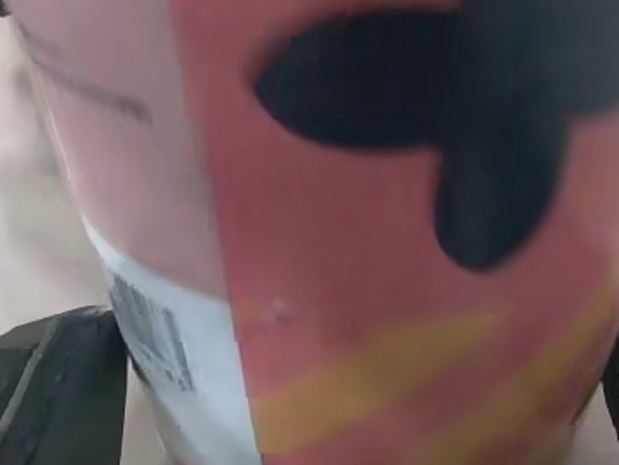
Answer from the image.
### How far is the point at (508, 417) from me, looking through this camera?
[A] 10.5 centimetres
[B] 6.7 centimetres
B

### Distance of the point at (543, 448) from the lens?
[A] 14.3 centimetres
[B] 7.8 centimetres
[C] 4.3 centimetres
B

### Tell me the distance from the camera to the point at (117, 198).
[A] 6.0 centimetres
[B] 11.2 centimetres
A

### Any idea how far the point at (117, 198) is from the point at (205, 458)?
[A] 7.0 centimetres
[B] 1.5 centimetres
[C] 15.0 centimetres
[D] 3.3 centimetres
D

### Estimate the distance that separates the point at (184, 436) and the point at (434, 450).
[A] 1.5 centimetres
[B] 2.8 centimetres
B

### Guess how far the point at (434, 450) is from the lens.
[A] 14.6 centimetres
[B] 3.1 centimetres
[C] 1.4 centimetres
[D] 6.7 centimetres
D

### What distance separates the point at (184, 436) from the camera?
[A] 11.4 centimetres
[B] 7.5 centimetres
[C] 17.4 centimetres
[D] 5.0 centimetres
B

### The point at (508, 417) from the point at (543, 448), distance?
1.5 centimetres

